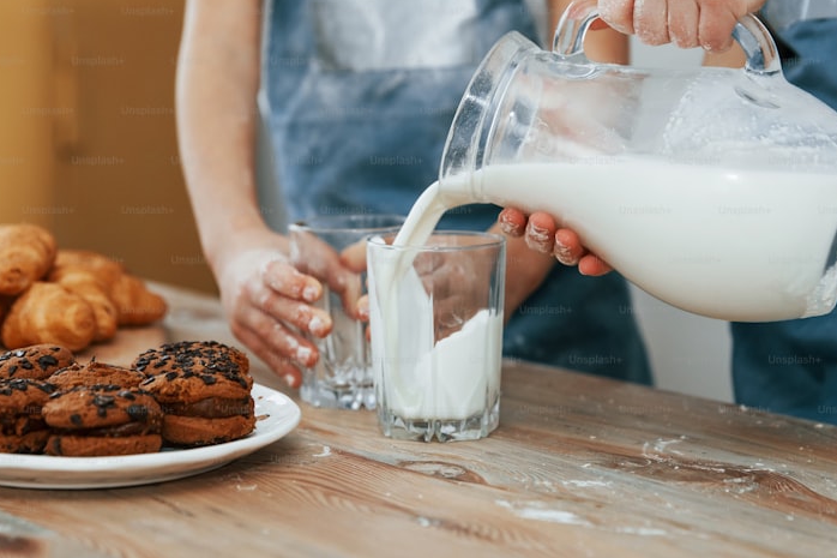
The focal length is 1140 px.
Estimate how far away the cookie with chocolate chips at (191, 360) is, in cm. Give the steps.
Opposite edges: (135, 360), (249, 361)
True size ≈ 9.1 cm
Size in the image = sqrt((249 - 135)^2 + (361 - 360)^2) = 114 px
Depth = focal length * true size / size in the image = 1140 * 9.1 / 114 = 91.0 cm
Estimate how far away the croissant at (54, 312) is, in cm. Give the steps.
Opposite edges: (1, 324), (97, 324)
True size ≈ 10.0 cm
Size in the image = 97 - 1 = 96 px
Depth = focal length * true size / size in the image = 1140 * 10.0 / 96 = 118.8 cm
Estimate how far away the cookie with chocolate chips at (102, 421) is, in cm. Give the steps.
Opposite edges: (41, 416), (164, 416)
True size ≈ 8.6 cm
Size in the image = 164 - 41 = 123 px
Depth = focal length * true size / size in the image = 1140 * 8.6 / 123 = 79.7 cm
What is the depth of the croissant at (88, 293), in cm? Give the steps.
Opposite edges: (63, 267), (113, 337)
True size ≈ 9.7 cm
Size in the image = sqrt((113 - 63)^2 + (337 - 267)^2) = 86 px
Depth = focal length * true size / size in the image = 1140 * 9.7 / 86 = 128.6 cm
